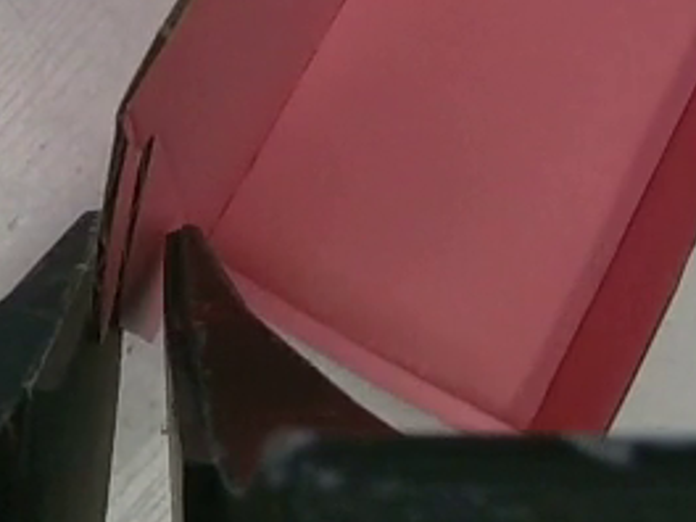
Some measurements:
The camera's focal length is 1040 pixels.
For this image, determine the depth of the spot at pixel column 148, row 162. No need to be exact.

14 cm

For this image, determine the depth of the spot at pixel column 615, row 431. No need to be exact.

25 cm

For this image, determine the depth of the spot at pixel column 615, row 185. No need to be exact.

24 cm

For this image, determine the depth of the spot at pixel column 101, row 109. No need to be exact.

21 cm

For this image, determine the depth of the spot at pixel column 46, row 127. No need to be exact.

21 cm

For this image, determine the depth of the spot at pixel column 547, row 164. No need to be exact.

23 cm

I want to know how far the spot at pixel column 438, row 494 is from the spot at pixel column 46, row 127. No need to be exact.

19 cm

